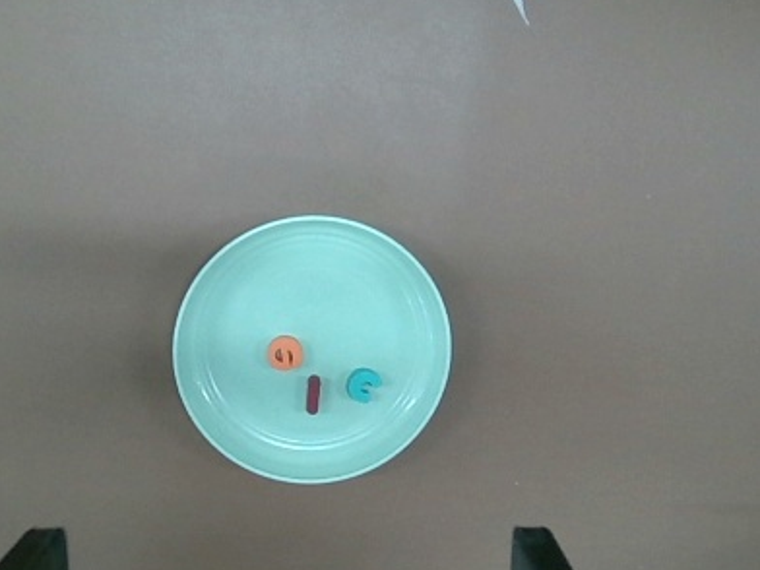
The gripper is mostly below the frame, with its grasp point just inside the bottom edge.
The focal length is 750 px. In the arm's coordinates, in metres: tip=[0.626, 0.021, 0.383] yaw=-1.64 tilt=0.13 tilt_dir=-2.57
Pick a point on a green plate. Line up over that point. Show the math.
Green plate: pixel (295, 272)
Going straight down, the gripper lands at: (281, 245)
Error right in the picture ≈ 0.009 m
Error up in the picture ≈ -0.020 m
Picture right, in the arm's axes = (cos(yaw), sin(yaw)) = (cos(-1.64), sin(-1.64)) = (-0.069, -0.998)
Picture up, in the arm's axes = (-sin(yaw), cos(yaw)) = (0.998, -0.069)
Move = error right × picture right + error up × picture up = 0.009 × (-0.069, -0.998) + (-0.020) × (0.998, -0.069) = (-0.021, -0.008) m
Goal = tip + move = (0.626, 0.021) + (-0.021, -0.008) = (0.605, 0.013) m
Distance to move = √((-0.021)² + (-0.008)²) = 0.022 m
Lined up before moving (within 0.02 m)? 0.022 ≥ 0.02, so no
